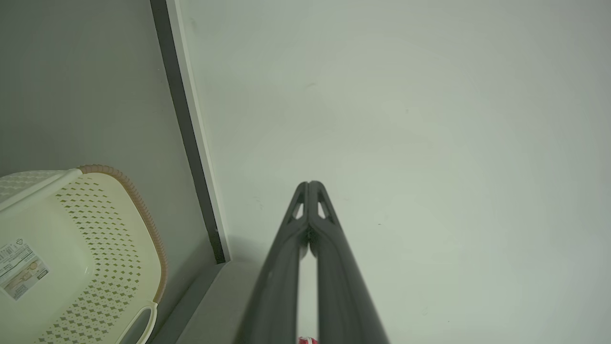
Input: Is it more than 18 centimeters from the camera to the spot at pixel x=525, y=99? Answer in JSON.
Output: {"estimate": true}
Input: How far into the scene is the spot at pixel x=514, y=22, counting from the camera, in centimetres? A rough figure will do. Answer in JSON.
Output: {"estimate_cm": 28}
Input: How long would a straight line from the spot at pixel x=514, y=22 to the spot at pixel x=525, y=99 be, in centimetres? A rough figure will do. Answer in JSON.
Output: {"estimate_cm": 10}
